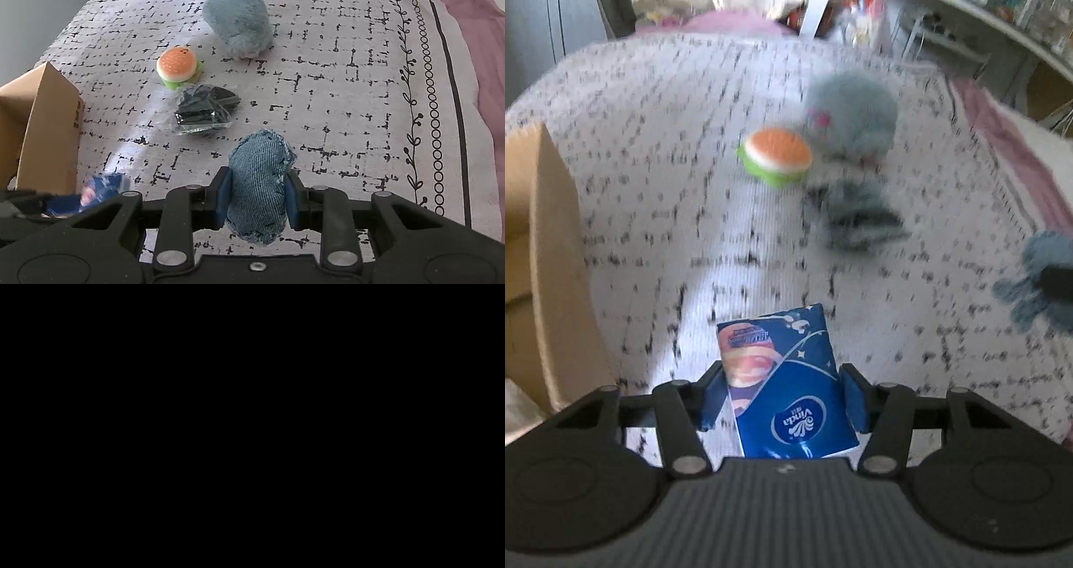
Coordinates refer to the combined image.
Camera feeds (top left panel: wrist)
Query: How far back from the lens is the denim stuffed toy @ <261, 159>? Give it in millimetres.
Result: The range from the camera to the denim stuffed toy @ <261, 159> is 133 millimetres.
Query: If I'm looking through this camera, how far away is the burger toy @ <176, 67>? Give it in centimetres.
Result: The estimated depth of the burger toy @ <176, 67> from the camera is 33.2 centimetres.
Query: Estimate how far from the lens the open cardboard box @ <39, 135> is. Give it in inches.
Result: The open cardboard box @ <39, 135> lies at roughly 10.5 inches from the camera.
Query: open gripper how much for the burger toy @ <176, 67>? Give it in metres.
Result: Width-wise, the burger toy @ <176, 67> comes in at 0.049 metres.
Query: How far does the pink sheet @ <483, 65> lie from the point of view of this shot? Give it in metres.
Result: The distance between the lens and the pink sheet @ <483, 65> is 0.268 metres.
